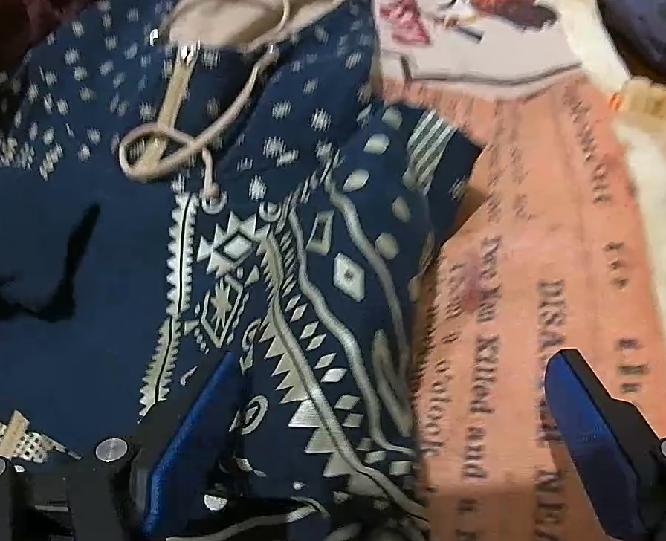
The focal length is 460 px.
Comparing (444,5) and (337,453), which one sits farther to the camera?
(444,5)

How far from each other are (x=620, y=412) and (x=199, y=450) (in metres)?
0.087

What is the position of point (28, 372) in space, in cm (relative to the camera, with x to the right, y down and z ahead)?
(-16.2, 5.6, 19.9)

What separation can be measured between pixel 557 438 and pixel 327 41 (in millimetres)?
279

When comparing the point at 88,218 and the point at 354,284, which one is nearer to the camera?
the point at 354,284

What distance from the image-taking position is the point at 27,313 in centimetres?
22.0

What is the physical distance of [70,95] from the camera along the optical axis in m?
0.282

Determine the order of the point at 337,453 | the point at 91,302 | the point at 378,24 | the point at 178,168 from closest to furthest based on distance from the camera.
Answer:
the point at 337,453 < the point at 91,302 < the point at 178,168 < the point at 378,24

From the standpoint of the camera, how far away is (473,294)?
16.8 centimetres

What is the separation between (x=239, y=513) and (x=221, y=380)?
0.049m

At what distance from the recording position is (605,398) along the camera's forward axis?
0.083 meters

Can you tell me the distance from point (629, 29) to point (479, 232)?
1.269m

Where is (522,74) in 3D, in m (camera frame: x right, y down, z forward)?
(0.146, -0.154, 0.315)

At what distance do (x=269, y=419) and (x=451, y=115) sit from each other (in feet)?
0.772

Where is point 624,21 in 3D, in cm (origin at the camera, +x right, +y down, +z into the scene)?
(81.0, -70.3, 96.2)

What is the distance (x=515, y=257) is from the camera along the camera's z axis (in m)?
0.173

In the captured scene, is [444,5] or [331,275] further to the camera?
[444,5]

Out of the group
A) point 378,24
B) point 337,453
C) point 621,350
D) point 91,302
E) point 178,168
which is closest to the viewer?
point 337,453

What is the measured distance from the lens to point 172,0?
0.326 metres

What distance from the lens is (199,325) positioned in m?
0.192

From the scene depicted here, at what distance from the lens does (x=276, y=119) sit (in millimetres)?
252

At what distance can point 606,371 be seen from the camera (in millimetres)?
135

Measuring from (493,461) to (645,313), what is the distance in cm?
8.3
